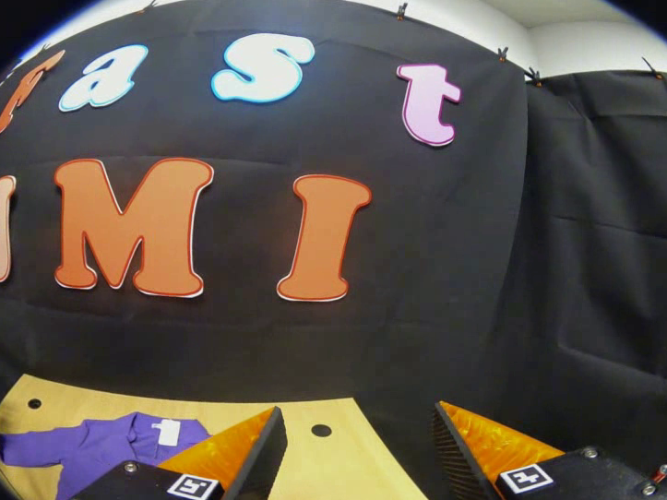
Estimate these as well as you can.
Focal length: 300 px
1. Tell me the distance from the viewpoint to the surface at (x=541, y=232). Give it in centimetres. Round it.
Approx. 64 centimetres
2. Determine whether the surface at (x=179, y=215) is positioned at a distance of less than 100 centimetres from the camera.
Yes
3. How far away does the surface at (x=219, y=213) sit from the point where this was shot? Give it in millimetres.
Approx. 519 millimetres
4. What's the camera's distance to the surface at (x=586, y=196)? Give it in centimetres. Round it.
Approx. 53 centimetres
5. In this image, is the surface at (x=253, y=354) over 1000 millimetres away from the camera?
No
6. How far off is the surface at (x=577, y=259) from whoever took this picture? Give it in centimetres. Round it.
Approx. 54 centimetres
